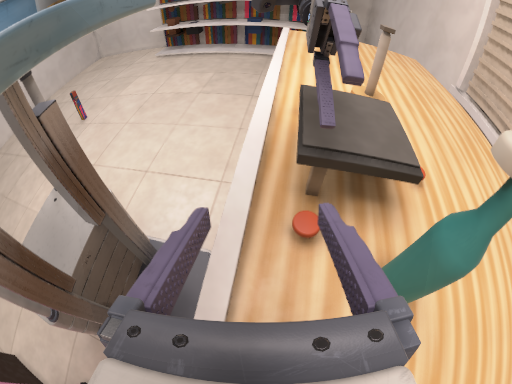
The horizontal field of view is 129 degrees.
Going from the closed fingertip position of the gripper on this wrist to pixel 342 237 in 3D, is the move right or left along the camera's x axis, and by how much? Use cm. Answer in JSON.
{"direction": "right", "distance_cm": 4.1}

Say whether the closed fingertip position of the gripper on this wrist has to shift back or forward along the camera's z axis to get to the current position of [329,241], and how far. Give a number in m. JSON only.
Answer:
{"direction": "back", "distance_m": 0.039}

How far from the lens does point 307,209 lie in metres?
0.372

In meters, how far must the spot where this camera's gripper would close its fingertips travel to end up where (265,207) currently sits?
0.207

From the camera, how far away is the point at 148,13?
120.85 inches

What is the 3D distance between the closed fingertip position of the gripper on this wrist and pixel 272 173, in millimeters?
259

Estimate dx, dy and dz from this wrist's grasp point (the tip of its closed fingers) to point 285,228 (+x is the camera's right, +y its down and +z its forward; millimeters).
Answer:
(40, 39, 183)

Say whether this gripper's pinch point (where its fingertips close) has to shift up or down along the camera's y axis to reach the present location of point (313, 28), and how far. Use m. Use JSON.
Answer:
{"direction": "up", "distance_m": 0.210}

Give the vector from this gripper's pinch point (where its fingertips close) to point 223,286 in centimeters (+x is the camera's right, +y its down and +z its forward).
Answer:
(-4.8, 10.6, 11.1)

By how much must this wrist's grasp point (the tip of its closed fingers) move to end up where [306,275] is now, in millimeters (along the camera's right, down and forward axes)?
(66, 101, 136)

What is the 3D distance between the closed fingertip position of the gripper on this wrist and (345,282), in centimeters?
8.4

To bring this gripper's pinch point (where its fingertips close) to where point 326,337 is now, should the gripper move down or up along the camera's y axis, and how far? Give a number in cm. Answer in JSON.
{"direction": "down", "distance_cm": 2.0}

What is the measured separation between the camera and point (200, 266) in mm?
943

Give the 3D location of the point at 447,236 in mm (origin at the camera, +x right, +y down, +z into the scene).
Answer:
(169, 39, 148)

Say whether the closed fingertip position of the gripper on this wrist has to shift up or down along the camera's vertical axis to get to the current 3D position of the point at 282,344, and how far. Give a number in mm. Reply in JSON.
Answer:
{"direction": "down", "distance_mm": 21}

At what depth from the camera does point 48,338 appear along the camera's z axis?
0.765m

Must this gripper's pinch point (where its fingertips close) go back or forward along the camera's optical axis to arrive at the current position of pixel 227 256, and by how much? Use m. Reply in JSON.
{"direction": "forward", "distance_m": 0.138}

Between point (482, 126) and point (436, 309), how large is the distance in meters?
1.165

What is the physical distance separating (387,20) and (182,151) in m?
3.054

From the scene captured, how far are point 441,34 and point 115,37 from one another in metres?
5.522
